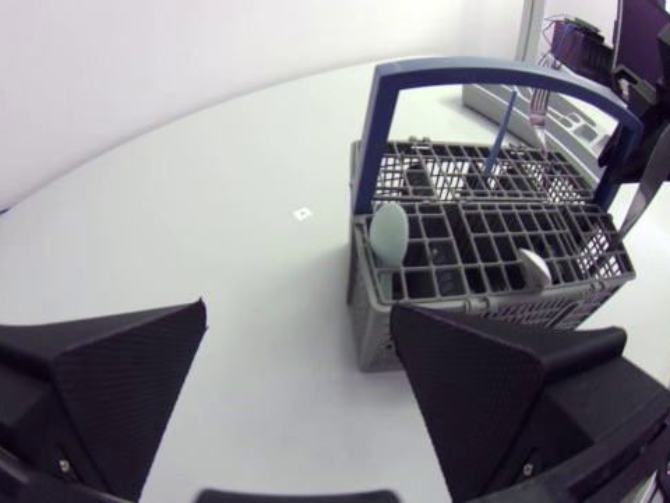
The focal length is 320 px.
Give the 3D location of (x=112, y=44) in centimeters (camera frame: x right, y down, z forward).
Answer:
(-36.9, -35.0, 34.9)

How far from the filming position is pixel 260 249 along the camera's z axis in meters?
0.326

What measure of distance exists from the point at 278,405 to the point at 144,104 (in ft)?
1.840

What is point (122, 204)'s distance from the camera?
370 mm

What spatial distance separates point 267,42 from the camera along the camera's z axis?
538 millimetres

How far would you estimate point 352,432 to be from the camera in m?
0.216

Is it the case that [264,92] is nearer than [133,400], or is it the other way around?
[133,400]

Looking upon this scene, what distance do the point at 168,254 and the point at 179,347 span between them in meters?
0.276

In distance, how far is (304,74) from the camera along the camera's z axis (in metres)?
0.648

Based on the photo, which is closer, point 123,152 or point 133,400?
point 133,400

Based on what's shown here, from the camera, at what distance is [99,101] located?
1.322 feet

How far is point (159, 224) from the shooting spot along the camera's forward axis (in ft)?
1.138

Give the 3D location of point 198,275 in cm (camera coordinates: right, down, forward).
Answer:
(-13.8, 2.7, 30.2)

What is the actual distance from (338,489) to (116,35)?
67.2cm

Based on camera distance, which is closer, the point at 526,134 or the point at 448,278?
the point at 448,278

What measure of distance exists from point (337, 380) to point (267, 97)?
0.539 meters

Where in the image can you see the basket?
(478, 252)

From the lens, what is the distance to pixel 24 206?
0.372 metres
